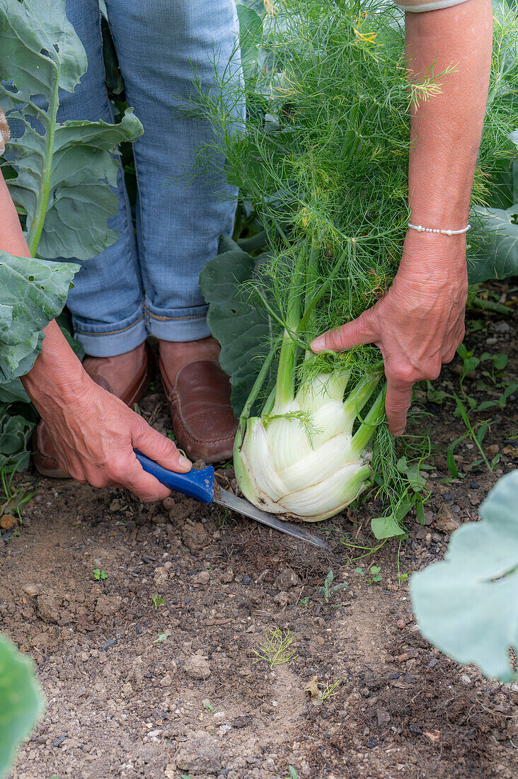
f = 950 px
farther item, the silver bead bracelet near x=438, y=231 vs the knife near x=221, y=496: The knife
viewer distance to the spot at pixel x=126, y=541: 98.0 cm
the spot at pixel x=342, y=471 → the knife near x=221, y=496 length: 12.5 cm
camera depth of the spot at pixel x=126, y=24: 97.6 cm
